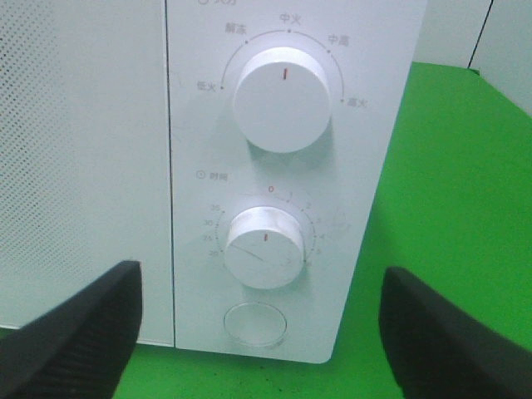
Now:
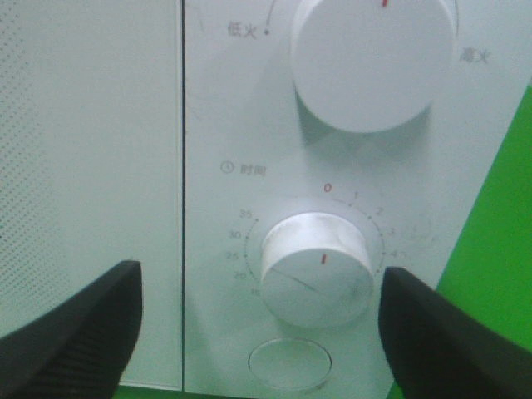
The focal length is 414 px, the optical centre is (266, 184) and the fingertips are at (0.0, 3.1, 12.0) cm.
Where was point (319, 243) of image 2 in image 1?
[263, 227]
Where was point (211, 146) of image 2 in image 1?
[189, 160]
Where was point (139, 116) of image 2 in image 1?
[140, 141]
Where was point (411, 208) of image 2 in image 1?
[330, 203]
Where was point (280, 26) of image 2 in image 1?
[230, 84]
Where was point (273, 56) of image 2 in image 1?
[227, 102]
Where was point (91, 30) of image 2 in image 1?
[109, 85]
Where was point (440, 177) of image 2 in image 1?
[347, 182]
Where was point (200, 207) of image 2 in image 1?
[183, 203]
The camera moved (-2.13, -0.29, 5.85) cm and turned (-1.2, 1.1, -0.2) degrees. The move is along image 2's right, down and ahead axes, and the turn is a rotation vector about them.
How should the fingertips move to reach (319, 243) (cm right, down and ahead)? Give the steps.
In image 1: (263, 227)
Lens distortion: small
Corrected for the turn = (263, 227) rotated by (1.2, -1.1, 0.2) degrees = (255, 218)
Disparity in x = 255 - 319 = -64 px
Pixels from centre = 255 - 266 = -11 px
Depth = (focal length × move right - pixels from centre × move ahead) / disparity = (414 × (-2.13) - (-11) × 5.85) / (-64) = (-881.82 - (-64.35)) / (-64) = -817.47 / (-64) = 12.8 cm
Right of the camera = (x - centre x) × depth / focal length = (319 - 266) × 12.8 / 414 = 1.6 cm
Down from the camera = (y - centre y) × depth / focal length = (243 - 184) × 12.8 / 414 = 1.8 cm
From the fingertips = (right, down, depth) - fingertips = (1.6, 1.8, 12.8) - (0.0, 3.1, 12.0) = (1.6, -1.3, 0.8) cm
Is that point where the fingertips would close? maybe
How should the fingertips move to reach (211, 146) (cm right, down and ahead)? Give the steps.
In image 1: (189, 160)
Lens distortion: small
Corrected for the turn = (189, 160) rotated by (1.2, -1.1, 0.2) degrees = (181, 151)
Disparity in x = 181 - 211 = -30 px
Pixels from centre = 181 - 266 = -85 px
Depth = (focal length × move right - pixels from centre × move ahead) / disparity = (414 × (-2.13) - (-85) × 5.85) / (-30) = (-881.82 - (-497.25)) / (-30) = -384.57 / (-30) = 12.8 cm
Right of the camera = (x - centre x) × depth / focal length = (211 - 266) × 12.8 / 414 = -1.7 cm
Down from the camera = (y - centre y) × depth / focal length = (146 - 184) × 12.8 / 414 = -1.2 cm
From the fingertips = (right, down, depth) - fingertips = (-1.7, -1.2, 12.8) - (0.0, 3.1, 12.0) = (-1.7, -4.3, 0.8) cm
Is that point where the fingertips would close? no
